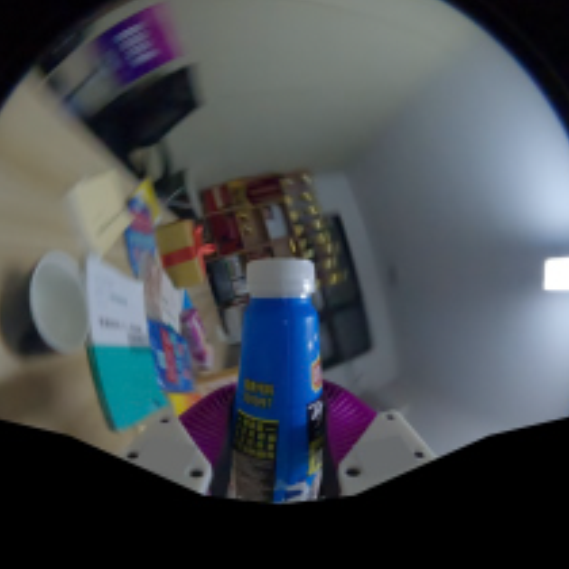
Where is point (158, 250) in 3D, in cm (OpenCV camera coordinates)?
(-38.0, -10.4, 63.9)

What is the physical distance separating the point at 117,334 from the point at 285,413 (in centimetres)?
35.2

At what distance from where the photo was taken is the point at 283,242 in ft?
10.82

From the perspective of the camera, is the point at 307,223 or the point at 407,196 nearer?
the point at 407,196

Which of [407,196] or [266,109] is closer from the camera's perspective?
[266,109]

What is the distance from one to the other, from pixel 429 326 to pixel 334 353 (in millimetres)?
1565

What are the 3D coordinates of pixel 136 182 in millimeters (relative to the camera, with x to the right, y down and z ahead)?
(-451, -315, 571)

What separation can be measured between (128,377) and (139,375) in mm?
38

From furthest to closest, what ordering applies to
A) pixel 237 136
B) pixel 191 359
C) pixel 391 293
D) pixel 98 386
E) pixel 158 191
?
pixel 391 293 > pixel 237 136 > pixel 158 191 > pixel 191 359 > pixel 98 386

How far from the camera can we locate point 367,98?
5.364ft

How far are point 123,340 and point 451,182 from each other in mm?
2610

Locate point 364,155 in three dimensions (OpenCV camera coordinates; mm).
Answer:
(1156, -1857, 2908)

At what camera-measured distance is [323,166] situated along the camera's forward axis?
10.722ft

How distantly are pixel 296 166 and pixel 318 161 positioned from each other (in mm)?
324

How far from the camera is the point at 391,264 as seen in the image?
3255 millimetres

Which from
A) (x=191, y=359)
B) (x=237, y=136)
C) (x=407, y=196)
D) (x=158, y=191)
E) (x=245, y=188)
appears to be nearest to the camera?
(x=191, y=359)

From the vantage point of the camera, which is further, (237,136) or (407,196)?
(407,196)

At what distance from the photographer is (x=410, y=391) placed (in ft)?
10.46

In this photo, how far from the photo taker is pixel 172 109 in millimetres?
1024

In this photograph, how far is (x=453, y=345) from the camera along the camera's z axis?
2.28 meters

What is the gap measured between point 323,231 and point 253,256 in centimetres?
112.2

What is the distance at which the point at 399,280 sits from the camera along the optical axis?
10.406 ft

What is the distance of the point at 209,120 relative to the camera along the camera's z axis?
161.9 cm
